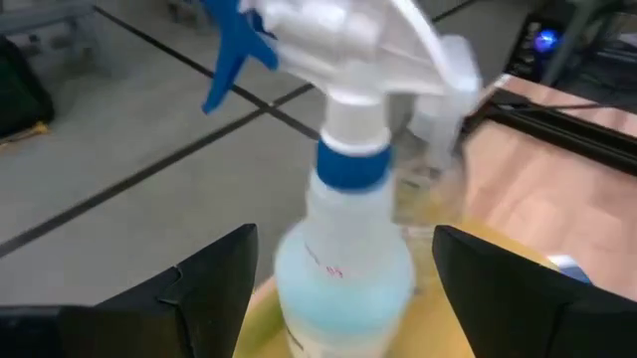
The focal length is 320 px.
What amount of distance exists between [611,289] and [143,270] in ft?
4.811

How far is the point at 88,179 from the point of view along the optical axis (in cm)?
170.5

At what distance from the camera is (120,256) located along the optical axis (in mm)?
1382

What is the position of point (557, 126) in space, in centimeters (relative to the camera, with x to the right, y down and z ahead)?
(38.4, -9.0, 51.6)

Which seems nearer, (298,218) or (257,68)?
(298,218)

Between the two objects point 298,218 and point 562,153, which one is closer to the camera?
point 562,153

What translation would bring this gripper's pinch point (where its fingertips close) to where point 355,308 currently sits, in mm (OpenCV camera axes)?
(8, 46, 56)

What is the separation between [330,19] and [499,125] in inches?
20.68

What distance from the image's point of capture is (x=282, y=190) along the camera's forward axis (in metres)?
1.621

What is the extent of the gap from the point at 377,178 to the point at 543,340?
0.080m

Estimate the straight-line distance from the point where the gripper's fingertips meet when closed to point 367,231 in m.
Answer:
0.038

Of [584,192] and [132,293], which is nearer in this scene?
[132,293]

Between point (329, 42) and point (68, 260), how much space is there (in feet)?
5.579

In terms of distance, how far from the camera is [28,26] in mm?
1962

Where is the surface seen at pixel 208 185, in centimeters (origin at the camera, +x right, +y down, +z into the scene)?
(-57.5, 1.7, 165.5)

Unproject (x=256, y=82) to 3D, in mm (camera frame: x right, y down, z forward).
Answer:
(-476, -743, 2385)

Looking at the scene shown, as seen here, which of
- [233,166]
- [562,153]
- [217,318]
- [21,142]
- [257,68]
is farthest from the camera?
[257,68]

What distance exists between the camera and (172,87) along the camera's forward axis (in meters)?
2.341

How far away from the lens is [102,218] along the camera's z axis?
4.985 ft

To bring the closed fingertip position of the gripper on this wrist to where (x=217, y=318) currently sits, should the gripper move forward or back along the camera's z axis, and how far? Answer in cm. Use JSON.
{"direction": "back", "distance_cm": 3.6}

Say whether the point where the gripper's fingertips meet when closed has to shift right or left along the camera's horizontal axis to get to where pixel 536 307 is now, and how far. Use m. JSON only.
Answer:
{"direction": "right", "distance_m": 0.032}

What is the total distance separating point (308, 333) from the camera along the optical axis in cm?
18.7

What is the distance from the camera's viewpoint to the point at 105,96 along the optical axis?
2.267 m

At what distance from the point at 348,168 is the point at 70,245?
173.5 centimetres

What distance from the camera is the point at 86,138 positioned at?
194.7 centimetres

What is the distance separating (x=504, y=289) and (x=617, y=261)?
419mm

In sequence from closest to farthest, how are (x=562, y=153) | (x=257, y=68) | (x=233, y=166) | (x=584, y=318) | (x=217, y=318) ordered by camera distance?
(x=584, y=318) < (x=217, y=318) < (x=562, y=153) < (x=233, y=166) < (x=257, y=68)
